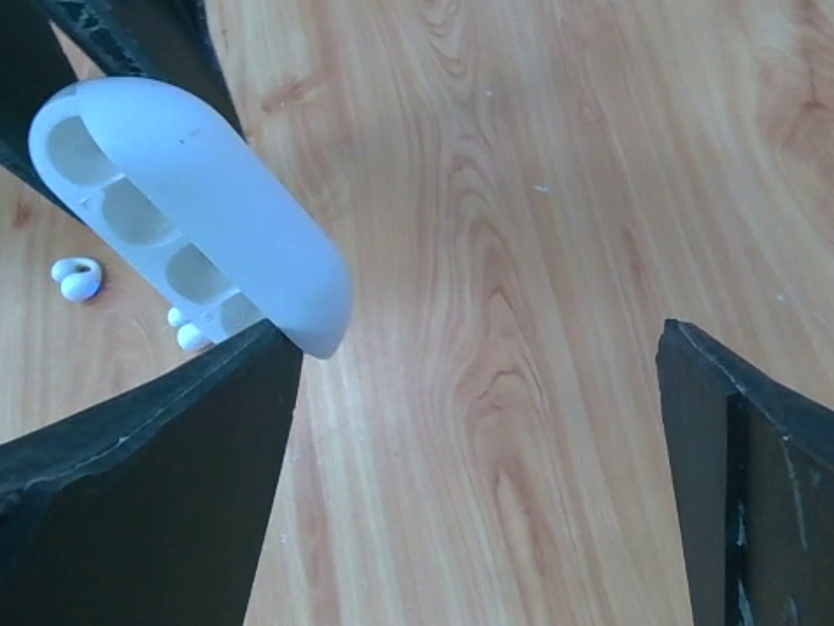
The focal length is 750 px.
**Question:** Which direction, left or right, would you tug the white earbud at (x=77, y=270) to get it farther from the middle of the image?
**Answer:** left

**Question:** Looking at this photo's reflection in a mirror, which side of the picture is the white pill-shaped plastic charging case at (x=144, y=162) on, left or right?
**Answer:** right

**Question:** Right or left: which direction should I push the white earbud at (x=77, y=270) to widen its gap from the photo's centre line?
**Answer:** left

